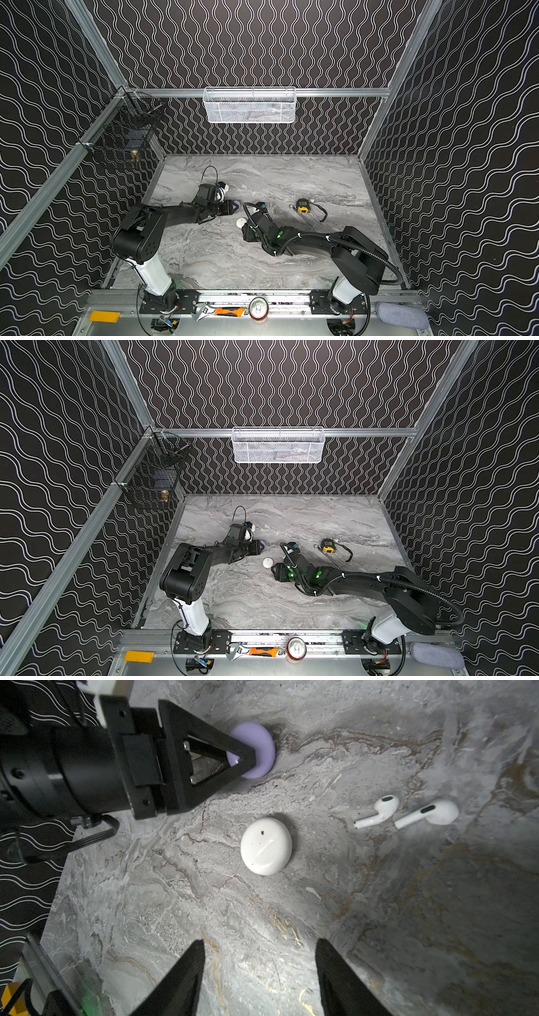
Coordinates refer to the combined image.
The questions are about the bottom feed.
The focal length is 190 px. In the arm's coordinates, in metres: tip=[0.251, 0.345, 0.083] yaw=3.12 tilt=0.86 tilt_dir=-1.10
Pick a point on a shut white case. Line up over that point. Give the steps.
Shut white case: at (266, 846)
Spot straight below the gripper: (300, 929)
Error right in the image: about -0.019 m
Error up in the image: about 0.065 m
Image right, in the arm's axes = (cos(yaw), sin(yaw)) = (cos(3.12), sin(3.12)) = (-1.000, 0.022)
Image up, in the arm's axes = (-sin(yaw), cos(yaw)) = (-0.022, -1.000)
Move = error right * image right + error up * image up = -0.019 * (-1.000, 0.022) + 0.065 * (-0.022, -1.000) = (0.018, -0.065) m
Goal = tip + move = (0.251, 0.345) + (0.018, -0.065) = (0.269, 0.280) m
Length of the move = sqrt(0.018^2 + (-0.065)^2) = 0.067 m
Lined up before moving (within 0.02 m)? 0.067 >= 0.02, so no
